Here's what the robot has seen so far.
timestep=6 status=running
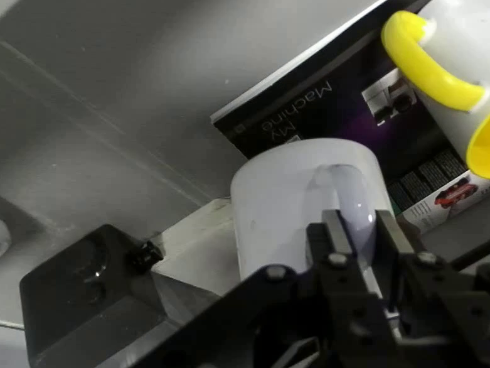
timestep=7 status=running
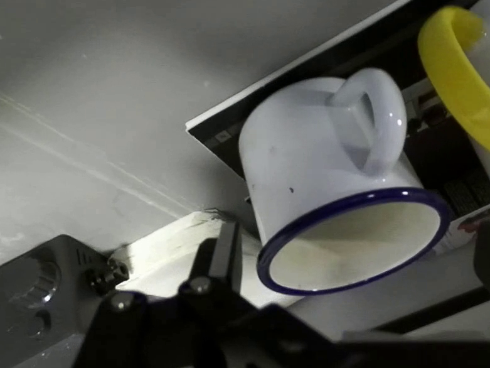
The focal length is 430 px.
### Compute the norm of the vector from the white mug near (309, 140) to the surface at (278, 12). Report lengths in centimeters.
5.6 cm

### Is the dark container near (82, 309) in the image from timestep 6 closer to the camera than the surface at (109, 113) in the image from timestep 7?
no

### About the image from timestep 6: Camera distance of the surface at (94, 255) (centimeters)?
30.6 cm

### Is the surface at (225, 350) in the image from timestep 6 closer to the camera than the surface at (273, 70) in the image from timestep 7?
yes

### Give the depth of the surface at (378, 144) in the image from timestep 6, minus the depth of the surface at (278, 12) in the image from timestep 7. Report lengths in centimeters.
17.2 cm

